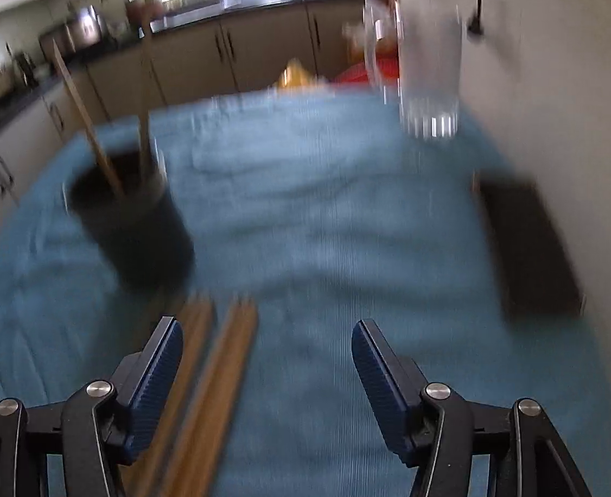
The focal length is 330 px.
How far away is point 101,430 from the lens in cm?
5.7

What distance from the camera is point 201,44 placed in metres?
1.175

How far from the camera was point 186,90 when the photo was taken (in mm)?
1343

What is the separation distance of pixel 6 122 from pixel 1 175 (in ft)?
0.663

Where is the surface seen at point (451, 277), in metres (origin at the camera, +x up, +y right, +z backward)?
(-0.023, 0.113, -0.239)

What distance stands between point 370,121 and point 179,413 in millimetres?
387

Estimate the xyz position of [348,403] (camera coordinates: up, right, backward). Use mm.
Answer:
(-94, 28, -186)

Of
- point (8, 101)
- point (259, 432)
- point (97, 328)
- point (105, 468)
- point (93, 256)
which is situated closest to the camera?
point (105, 468)

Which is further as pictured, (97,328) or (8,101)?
(8,101)

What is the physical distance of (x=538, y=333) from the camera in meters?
0.195

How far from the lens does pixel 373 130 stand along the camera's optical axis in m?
0.391

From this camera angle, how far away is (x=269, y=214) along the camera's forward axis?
305 mm

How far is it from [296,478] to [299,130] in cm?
37.6

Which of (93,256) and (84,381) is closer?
(84,381)

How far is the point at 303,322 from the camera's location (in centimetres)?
22.8

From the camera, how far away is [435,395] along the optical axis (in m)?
0.074

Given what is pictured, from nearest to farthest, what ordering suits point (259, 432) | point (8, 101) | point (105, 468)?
point (105, 468), point (259, 432), point (8, 101)

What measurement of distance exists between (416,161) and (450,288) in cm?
16.2

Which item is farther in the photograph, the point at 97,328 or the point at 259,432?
the point at 97,328

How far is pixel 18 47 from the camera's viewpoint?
109.1 centimetres

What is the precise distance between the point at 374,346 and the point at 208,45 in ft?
4.794

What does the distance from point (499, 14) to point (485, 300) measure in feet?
1.612

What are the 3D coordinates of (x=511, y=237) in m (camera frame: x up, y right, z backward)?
(0.007, 0.177, -0.245)
